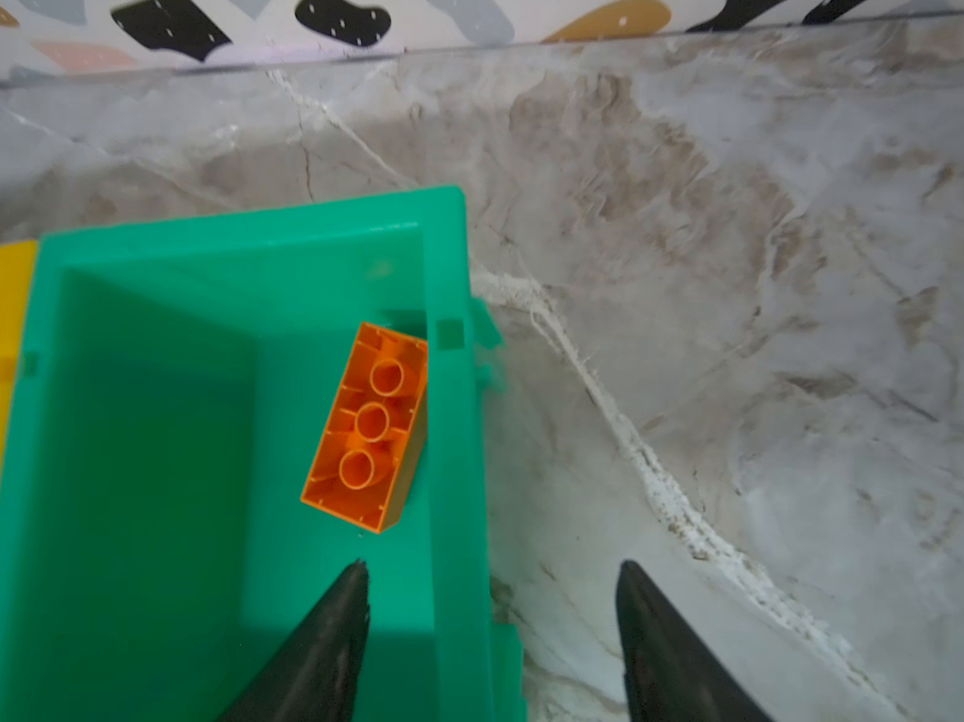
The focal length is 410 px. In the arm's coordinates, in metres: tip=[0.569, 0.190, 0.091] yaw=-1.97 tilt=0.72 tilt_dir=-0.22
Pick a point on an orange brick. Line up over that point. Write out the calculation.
Orange brick: at (367, 426)
Where the gripper would land: (495, 586)
Gap right in the picture ≈ -0.052 m
Gap up in the picture ≈ 0.038 m
Picture right, in the arm's axes = (cos(yaw), sin(yaw)) = (cos(-1.97), sin(-1.97)) = (-0.389, -0.921)
Picture up, in the arm's axes = (-sin(yaw), cos(yaw)) = (0.921, -0.389)
Move = gap right × picture right + gap up × picture up = -0.052 × (-0.389, -0.921) + 0.038 × (0.921, -0.389) = (0.055, 0.033) m
Goal = tip + move = (0.569, 0.190) + (0.055, 0.033) = (0.624, 0.223) m
Length of the move = √(0.055² + 0.033²) = 0.064 m
Lined up already (within 0.02 m)? 0.064 ≥ 0.02, so no
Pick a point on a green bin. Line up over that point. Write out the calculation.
Green bin: at (230, 231)
Where the gripper would land: (495, 586)
Gap right in the picture ≈ -0.067 m
Gap up in the picture ≈ 0.080 m
Picture right, in the arm's axes = (cos(yaw), sin(yaw)) = (cos(-1.97), sin(-1.97)) = (-0.389, -0.921)
Picture up, in the arm's axes = (-sin(yaw), cos(yaw)) = (0.921, -0.389)
Move = gap right × picture right + gap up × picture up = -0.067 × (-0.389, -0.921) + 0.080 × (0.921, -0.389) = (0.100, 0.031) m
Goal = tip + move = (0.569, 0.190) + (0.100, 0.031) = (0.669, 0.221) m
Length of the move = √(0.100² + 0.031²) = 0.105 m
Lined up already (within 0.02 m)? 0.105 ≥ 0.02, so no
